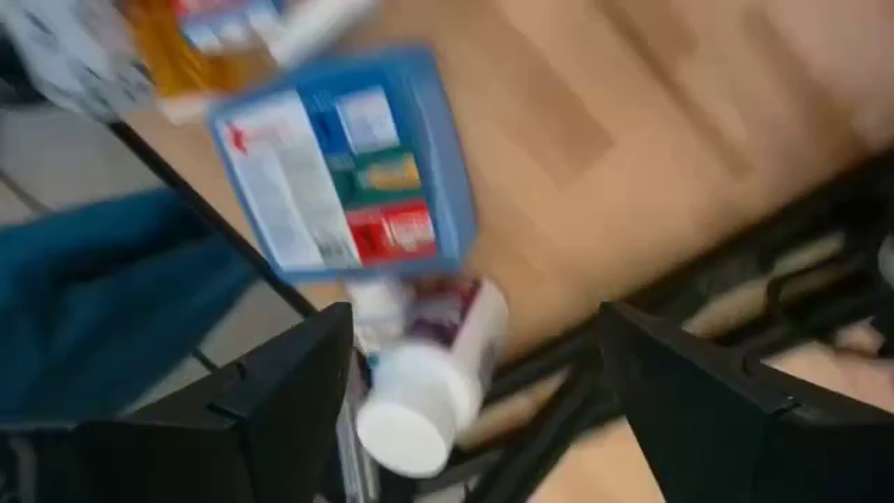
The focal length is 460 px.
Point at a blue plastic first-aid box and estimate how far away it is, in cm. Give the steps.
Position in the image: (337, 140)
Edge pixels: (316, 63), (369, 274)
Size in the image = sqrt((369 - 316)^2 + (274 - 63)^2) = 218 px
Real size: about 13.4 cm
Depth = focal length * real size / size in the image = 460 * 13.4 / 218 = 28.3 cm
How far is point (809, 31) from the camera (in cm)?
20.9
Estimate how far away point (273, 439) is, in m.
0.066
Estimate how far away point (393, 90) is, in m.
0.242
